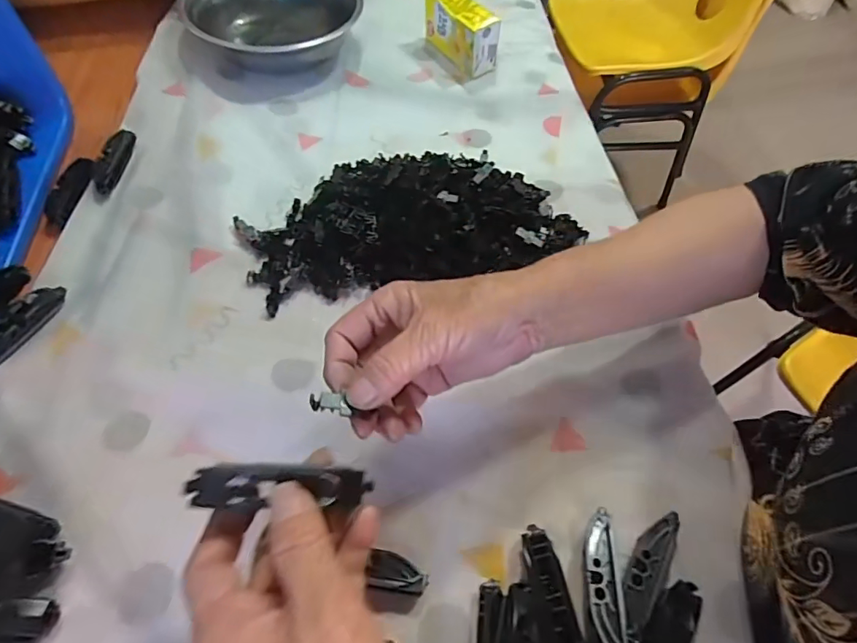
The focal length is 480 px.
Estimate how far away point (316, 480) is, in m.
0.213
